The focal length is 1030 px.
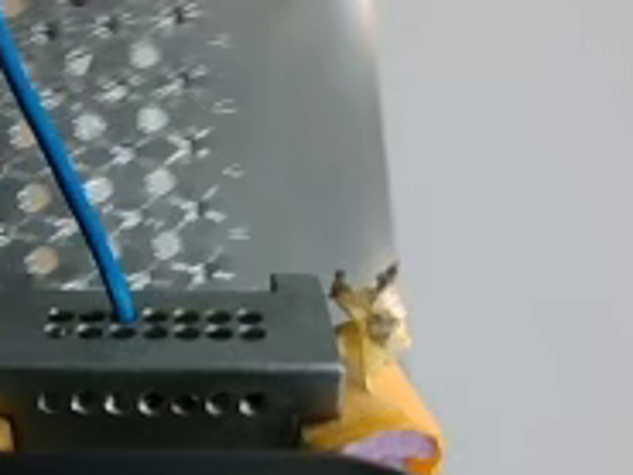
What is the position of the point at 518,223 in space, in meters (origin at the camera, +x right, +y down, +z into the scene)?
(0.066, -0.004, 0.358)

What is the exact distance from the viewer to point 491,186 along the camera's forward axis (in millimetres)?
356

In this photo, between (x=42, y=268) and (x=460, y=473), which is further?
(x=460, y=473)

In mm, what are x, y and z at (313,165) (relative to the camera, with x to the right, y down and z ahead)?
(-1, -23, 339)

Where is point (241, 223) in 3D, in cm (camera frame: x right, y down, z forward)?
(-2.4, -0.5, 33.4)

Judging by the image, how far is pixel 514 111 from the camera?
35.8 cm

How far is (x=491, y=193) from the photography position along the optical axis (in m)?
0.356

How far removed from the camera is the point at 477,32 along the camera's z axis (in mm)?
356

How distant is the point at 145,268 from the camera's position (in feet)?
1.072

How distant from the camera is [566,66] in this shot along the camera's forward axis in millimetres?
362

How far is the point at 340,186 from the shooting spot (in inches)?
13.43

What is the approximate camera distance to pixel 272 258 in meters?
0.335

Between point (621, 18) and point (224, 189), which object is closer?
point (224, 189)

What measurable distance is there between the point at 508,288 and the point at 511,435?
5.0 cm

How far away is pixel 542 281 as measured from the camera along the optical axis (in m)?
0.359

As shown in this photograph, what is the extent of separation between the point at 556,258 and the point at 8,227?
181mm

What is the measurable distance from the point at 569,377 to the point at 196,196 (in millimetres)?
139

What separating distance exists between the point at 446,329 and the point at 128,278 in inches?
4.24

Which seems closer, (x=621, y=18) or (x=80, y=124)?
(x=80, y=124)

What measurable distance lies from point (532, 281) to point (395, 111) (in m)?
0.073
